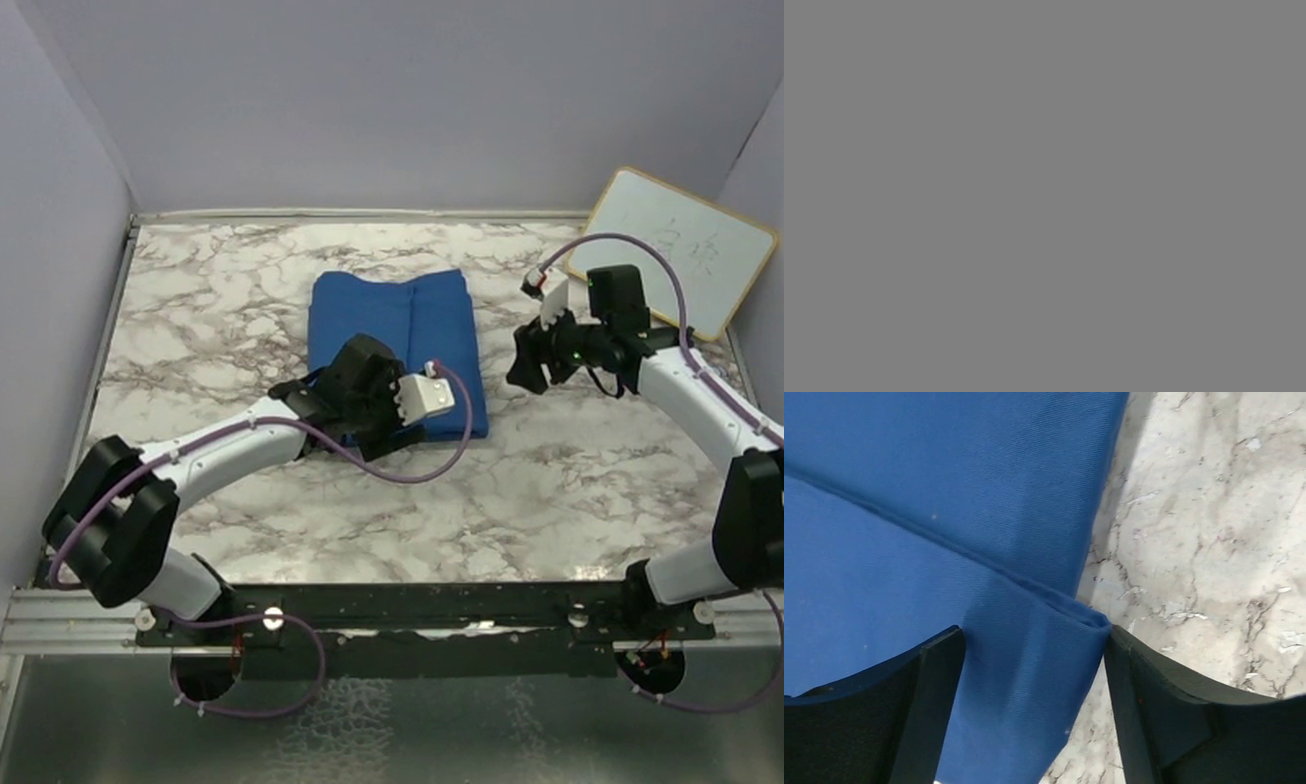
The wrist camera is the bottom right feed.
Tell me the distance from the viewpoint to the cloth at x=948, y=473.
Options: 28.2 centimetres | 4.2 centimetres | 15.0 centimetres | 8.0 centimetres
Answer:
15.0 centimetres
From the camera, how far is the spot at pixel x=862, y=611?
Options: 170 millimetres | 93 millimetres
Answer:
170 millimetres
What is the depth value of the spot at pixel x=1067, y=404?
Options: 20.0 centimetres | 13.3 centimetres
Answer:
13.3 centimetres
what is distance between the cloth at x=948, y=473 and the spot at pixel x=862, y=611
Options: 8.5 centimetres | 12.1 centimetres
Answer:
8.5 centimetres
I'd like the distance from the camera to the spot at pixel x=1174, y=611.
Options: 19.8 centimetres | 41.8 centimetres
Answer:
19.8 centimetres
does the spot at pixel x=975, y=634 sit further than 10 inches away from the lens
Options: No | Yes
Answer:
No
